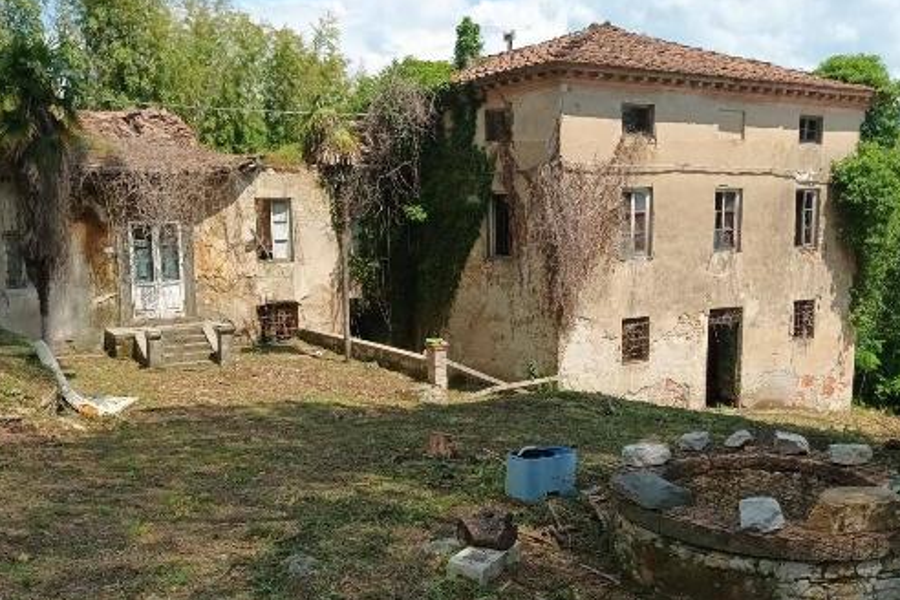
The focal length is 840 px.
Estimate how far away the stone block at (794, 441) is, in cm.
795.9
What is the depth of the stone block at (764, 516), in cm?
585.2
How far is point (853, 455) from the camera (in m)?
7.609
